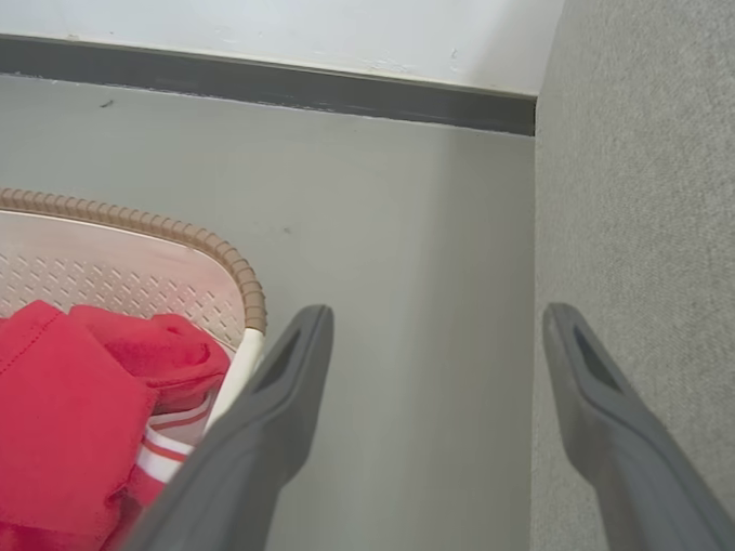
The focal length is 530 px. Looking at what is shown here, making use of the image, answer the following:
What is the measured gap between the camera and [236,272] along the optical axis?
286mm

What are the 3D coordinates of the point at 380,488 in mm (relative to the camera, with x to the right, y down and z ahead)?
(9, 150, 366)

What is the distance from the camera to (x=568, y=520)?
0.175m

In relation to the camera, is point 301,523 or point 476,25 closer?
point 301,523

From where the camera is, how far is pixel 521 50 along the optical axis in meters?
0.472

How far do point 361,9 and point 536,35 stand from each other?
15.6 cm

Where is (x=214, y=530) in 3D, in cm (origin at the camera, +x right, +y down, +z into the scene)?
(-1.8, 3.1, 6.5)

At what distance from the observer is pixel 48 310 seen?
267 millimetres

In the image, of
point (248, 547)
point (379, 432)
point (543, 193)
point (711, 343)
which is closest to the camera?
point (248, 547)

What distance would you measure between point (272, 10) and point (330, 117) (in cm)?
11.1

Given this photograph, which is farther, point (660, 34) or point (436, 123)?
point (436, 123)

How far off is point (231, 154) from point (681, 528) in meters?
0.550

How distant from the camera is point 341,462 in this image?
0.379 meters

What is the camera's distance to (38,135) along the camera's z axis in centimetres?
59.0

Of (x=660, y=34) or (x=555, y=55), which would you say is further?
(x=555, y=55)

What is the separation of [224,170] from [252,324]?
0.313m

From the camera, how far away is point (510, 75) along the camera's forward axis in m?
0.495

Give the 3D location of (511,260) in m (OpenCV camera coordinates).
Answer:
(0.127, -0.014, 0.455)

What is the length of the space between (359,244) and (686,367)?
14.83 inches

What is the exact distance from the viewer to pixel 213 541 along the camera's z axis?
64 millimetres

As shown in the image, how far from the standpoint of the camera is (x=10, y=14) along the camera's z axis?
59.4 cm

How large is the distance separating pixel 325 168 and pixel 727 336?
0.462m

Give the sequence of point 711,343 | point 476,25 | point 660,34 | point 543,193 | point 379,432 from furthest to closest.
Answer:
point 476,25 > point 379,432 > point 543,193 > point 660,34 > point 711,343
